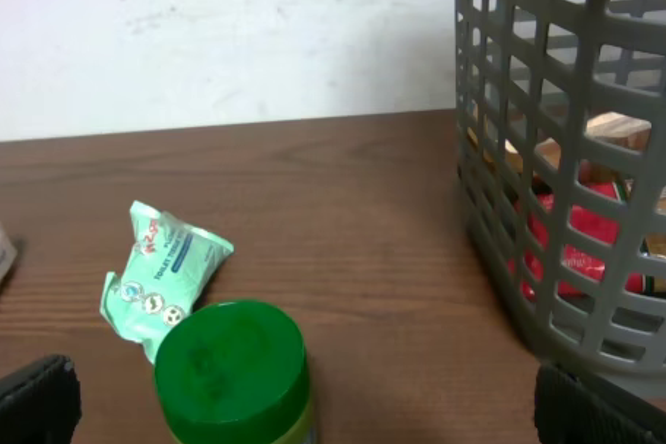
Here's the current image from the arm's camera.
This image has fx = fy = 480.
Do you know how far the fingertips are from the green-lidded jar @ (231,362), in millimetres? 116 millimetres
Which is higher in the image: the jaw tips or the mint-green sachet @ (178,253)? The mint-green sachet @ (178,253)
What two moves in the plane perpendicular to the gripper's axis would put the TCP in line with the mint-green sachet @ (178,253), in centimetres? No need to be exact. Left 9 centimetres, down 10 centimetres
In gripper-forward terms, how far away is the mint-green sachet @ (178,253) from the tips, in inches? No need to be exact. 9 inches
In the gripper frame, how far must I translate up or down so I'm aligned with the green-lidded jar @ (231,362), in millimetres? Down 74 millimetres
